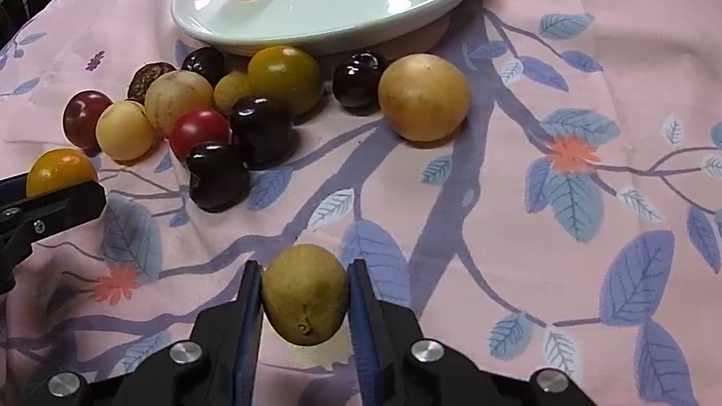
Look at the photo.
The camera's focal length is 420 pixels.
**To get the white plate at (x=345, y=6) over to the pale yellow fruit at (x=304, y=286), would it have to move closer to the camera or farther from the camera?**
closer

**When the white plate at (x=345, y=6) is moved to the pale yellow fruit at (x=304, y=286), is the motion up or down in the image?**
down

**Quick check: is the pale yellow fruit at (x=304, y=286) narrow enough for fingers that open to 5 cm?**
yep

